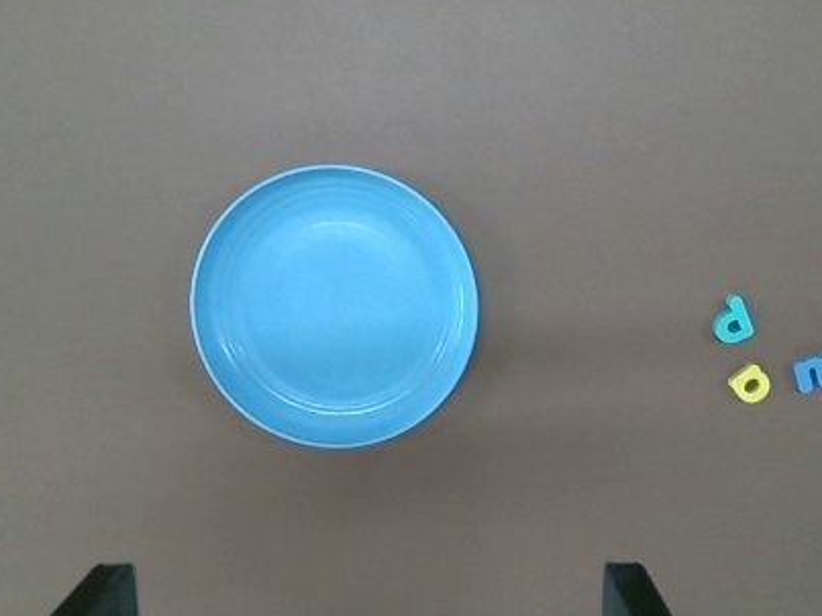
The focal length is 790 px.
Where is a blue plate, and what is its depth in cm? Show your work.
Location: (331, 294)
Opposite edges: (192, 306), (476, 306)
Size in the image = 476 - 192 = 284 px
True size: about 19.5 cm
Distance from the camera = focal length * true size / size in the image = 790 * 19.5 / 284 = 54.2 cm
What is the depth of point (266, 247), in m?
0.555
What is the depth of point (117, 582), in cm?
14.1
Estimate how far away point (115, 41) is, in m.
0.542
